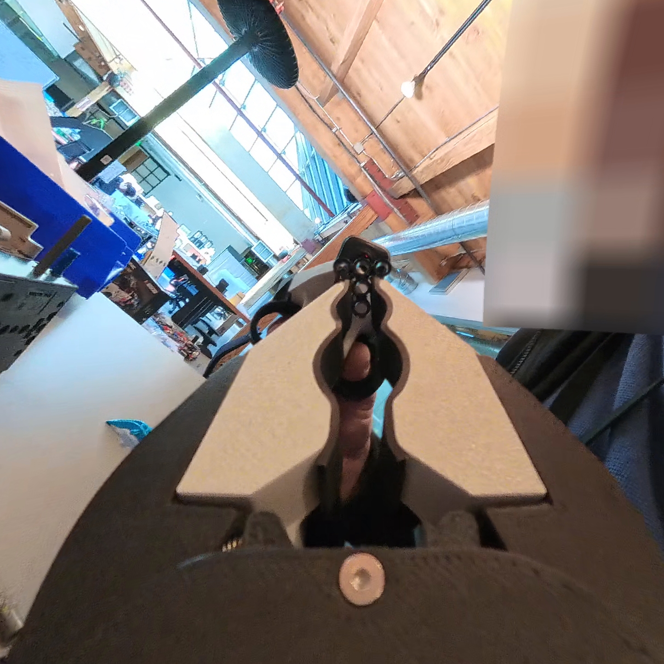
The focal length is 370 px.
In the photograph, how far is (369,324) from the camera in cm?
21.7

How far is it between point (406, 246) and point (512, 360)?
3.458 meters

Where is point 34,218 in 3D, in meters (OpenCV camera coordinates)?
(-0.298, -0.118, 0.403)

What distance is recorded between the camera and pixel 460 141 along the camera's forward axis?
2.767m

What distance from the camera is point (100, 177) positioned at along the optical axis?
5.004 m

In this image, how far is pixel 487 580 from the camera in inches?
1.90

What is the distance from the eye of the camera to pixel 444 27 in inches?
97.20

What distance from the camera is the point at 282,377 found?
0.293 ft

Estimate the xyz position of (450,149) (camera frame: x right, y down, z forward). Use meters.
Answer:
(0.997, -1.512, 2.924)

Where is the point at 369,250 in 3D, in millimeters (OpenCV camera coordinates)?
(34, -70, 312)

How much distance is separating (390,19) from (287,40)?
2.160 meters

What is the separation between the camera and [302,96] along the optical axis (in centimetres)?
396.5

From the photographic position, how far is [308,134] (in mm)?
4012

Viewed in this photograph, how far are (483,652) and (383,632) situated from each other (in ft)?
0.039

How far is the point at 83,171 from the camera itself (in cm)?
133.6

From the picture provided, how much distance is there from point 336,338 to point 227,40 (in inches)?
186.15

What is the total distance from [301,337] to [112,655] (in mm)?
69
